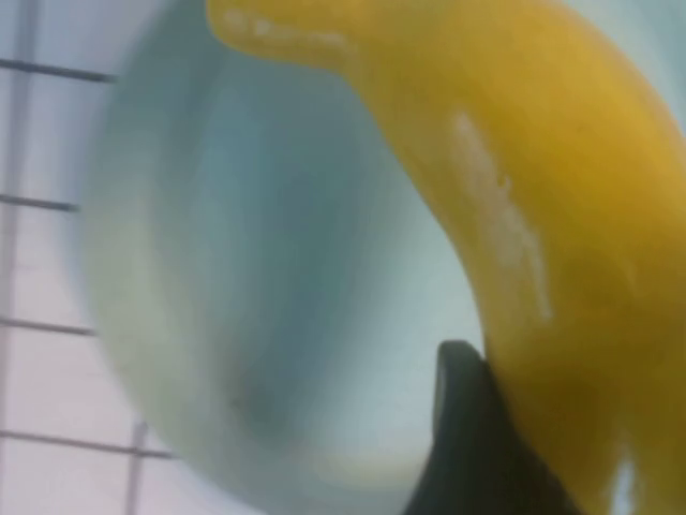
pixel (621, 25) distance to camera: 18.0 centimetres
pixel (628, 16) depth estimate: 17.9 centimetres
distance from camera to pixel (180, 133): 19.2 centimetres
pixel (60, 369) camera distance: 21.2 centimetres
